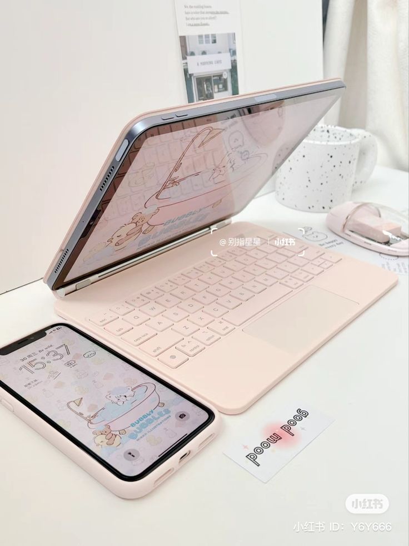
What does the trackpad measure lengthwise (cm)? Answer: Around 8.9 centimeters
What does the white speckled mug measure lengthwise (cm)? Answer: Around 11.9 centimeters
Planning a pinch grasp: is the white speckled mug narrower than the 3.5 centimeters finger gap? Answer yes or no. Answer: No
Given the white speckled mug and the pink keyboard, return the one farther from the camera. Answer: The white speckled mug
